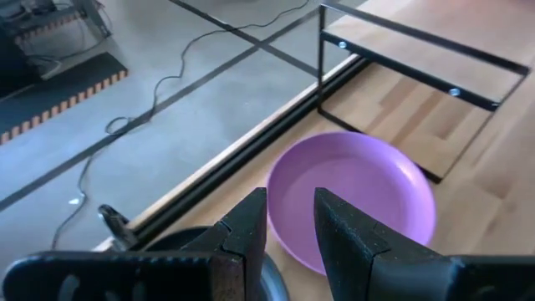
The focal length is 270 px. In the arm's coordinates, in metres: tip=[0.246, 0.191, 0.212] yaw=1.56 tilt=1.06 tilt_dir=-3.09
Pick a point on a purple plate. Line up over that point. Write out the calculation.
Purple plate: pixel (343, 161)
Going straight down, the gripper lands: below the picture
Error right in the picture ≈ 0.070 m
Error up in the picture ≈ 0.182 m
Picture right, in the arm's axes = (cos(yaw), sin(yaw)) = (cos(1.56), sin(1.56)) = (0.011, 1.000)
Picture up, in the arm's axes = (-sin(yaw), cos(yaw)) = (-1.000, 0.011)
Move = error right × picture right + error up × picture up = 0.070 × (0.011, 1.000) + 0.182 × (-1.000, 0.011) = (-0.181, 0.072) m
New position = tip + move = (0.246, 0.191) + (-0.181, 0.072) = (0.065, 0.263) m
Distance to move = √((-0.181)² + 0.072²) = 0.195 m
Lined up to begin with (within 0.02 m)? 0.195 ≥ 0.02, so no
